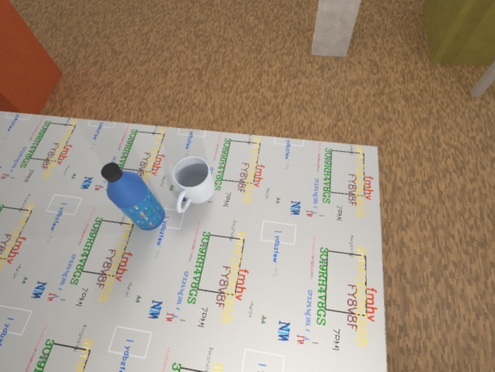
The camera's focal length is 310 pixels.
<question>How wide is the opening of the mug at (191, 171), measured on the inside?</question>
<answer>approx. 2.8 inches</answer>
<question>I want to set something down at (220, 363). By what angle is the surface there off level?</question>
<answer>approx. 0°</answer>
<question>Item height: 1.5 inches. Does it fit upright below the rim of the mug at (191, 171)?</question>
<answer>yep</answer>
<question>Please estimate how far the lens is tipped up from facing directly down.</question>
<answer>approx. 28°</answer>
